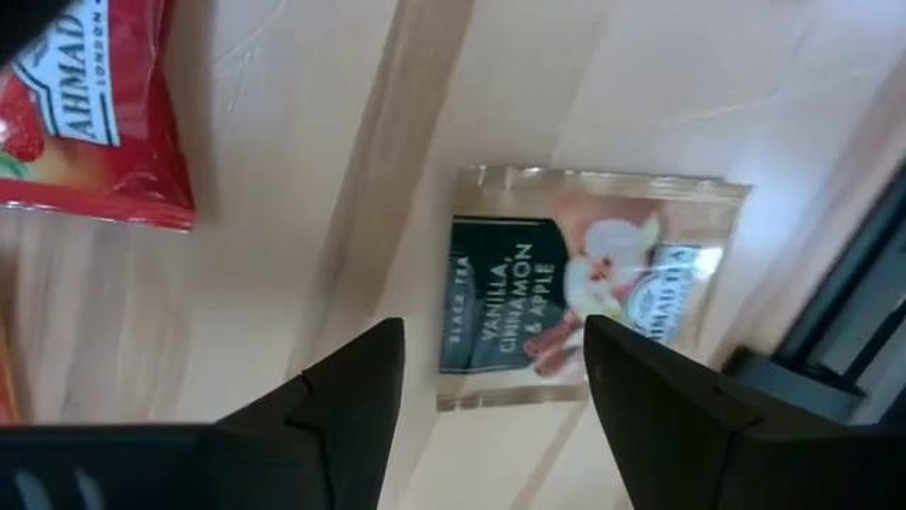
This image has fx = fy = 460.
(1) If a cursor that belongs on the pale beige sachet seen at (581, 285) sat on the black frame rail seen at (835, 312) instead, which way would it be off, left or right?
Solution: right
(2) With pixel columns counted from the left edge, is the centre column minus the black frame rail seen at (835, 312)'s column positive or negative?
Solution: negative
